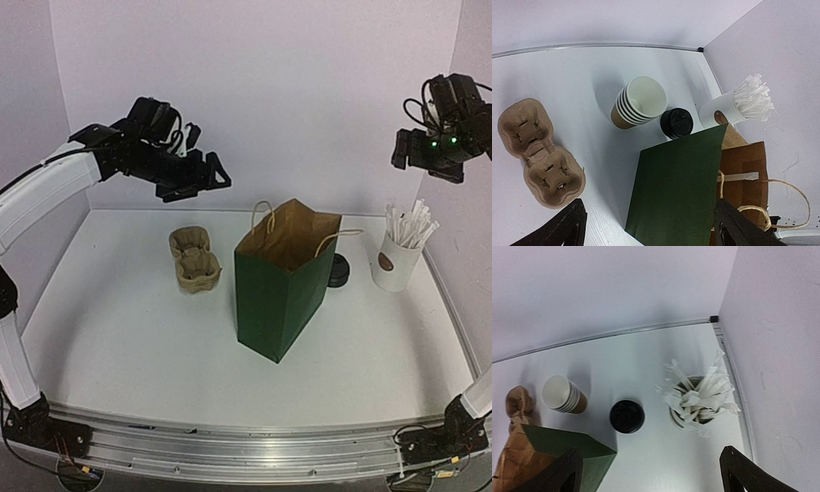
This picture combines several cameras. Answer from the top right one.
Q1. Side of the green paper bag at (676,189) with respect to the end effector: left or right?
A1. right

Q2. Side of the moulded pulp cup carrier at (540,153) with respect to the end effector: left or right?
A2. left

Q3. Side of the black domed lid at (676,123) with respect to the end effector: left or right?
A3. right

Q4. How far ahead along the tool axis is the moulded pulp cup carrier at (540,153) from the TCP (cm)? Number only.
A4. 15.1

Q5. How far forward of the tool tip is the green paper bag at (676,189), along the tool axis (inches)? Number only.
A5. 4.4

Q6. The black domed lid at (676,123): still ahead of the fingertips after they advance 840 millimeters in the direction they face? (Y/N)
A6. N

